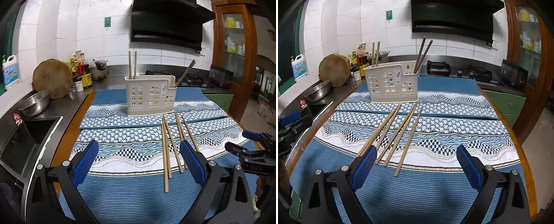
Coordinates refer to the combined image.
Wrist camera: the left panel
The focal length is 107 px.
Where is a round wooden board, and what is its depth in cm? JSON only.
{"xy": [52, 78], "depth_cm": 53.4}
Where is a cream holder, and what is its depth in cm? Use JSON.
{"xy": [150, 96], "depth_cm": 37.3}
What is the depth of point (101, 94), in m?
0.574
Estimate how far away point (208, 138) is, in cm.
29.4
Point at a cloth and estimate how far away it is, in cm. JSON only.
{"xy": [120, 189], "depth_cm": 17.9}
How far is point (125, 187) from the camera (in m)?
0.185
